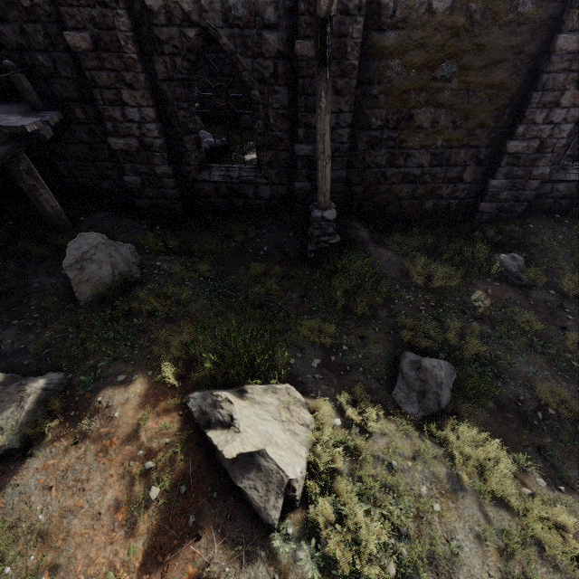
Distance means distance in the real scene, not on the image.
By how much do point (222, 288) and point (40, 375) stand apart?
11.0 feet

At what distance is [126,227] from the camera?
7754mm

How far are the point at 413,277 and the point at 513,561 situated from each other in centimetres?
467

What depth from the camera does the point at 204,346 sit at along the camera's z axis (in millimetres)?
4793

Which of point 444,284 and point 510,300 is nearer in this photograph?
point 444,284

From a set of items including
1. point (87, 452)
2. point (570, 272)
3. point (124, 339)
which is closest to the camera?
point (87, 452)

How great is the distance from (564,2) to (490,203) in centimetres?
412

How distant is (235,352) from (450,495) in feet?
11.1

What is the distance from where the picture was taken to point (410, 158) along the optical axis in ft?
25.6

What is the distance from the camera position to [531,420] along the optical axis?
4.90m

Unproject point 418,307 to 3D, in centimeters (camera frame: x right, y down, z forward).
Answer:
(285, 39, 639)

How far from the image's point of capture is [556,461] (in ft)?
14.4

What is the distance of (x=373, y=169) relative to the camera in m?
8.02

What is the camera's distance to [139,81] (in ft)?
21.1

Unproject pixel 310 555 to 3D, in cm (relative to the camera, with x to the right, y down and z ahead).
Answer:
(22, 279, 303)

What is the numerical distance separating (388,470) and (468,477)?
1.20m

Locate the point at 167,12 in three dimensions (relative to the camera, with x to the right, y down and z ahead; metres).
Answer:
(-2.47, -5.63, 5.88)

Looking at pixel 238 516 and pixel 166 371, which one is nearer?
pixel 238 516

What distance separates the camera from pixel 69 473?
355 cm

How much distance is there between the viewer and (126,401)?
4.15 meters

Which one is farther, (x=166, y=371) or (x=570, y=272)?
(x=570, y=272)

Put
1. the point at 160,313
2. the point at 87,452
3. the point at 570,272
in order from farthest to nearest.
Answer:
the point at 570,272 > the point at 160,313 > the point at 87,452

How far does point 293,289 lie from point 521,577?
539 centimetres
